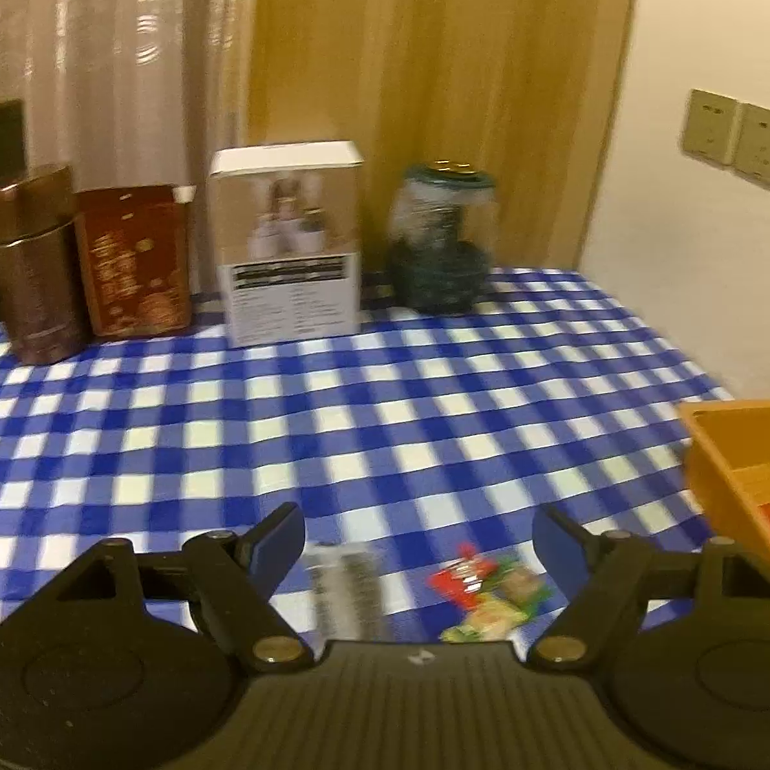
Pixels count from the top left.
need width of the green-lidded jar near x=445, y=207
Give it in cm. 12.1
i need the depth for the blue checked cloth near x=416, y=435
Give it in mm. 392
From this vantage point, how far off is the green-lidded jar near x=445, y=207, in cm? 47.7
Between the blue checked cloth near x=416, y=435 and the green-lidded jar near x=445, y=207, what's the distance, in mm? 244
